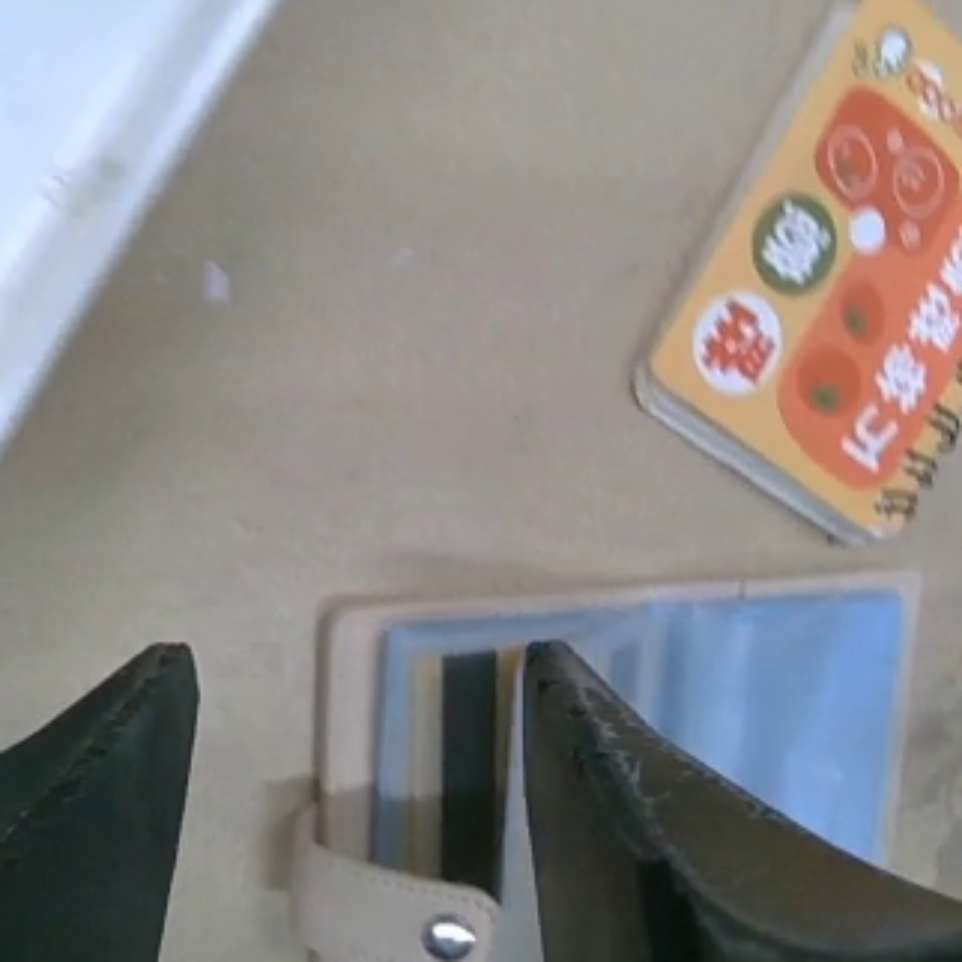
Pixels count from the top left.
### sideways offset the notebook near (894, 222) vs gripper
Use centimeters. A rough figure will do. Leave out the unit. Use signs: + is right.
+12

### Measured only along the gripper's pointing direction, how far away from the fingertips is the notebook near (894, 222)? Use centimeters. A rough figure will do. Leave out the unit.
14

